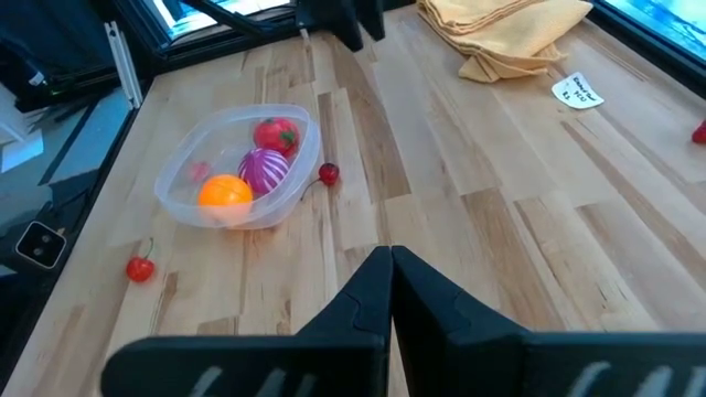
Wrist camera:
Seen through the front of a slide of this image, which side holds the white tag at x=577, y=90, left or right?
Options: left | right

right

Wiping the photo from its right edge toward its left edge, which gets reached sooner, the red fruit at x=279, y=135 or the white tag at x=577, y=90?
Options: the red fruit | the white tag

the white tag

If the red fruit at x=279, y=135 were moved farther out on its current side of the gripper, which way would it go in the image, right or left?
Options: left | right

left

